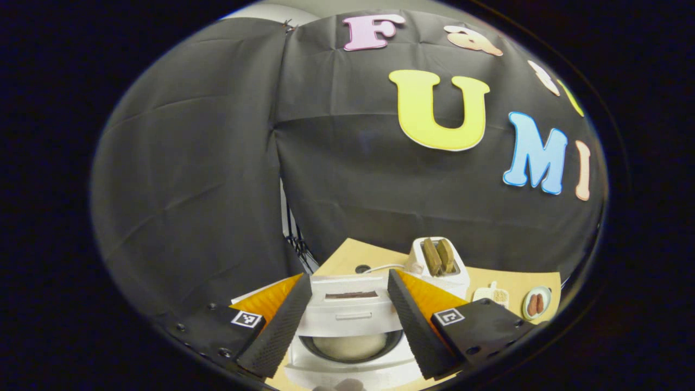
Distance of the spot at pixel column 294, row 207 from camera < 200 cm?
Yes.

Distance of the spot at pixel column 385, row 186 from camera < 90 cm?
Yes.

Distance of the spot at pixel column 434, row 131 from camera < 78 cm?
Yes.

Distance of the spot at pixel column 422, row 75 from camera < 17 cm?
No.

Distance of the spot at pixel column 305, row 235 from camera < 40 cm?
No.

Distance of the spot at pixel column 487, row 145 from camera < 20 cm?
No.

